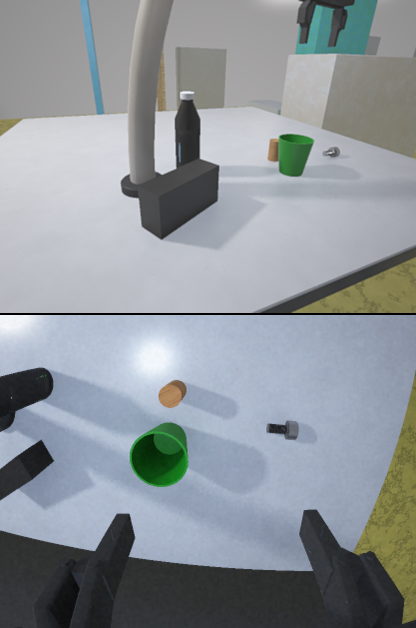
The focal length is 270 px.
- Kindly provide the distance between the bolt at (284, 429) and the block at (18, 472).
A) 0.072 meters B) 0.244 meters C) 0.133 meters D) 0.448 meters
- D)
- Kindly provide the distance between the cup at (160, 455) and the cylinder at (172, 394).
A) 0.169 meters B) 0.240 meters C) 0.119 meters
- C)
- Kindly provide the distance between the spot at pixel (48, 507) and the bottle at (4, 395).
A) 0.117 meters B) 0.478 meters C) 0.188 meters D) 0.299 meters
- D)
- Kindly provide the distance between the spot at pixel (250, 333) and the spot at pixel (348, 483).
A) 0.454 meters B) 0.653 meters C) 0.316 meters
- C)
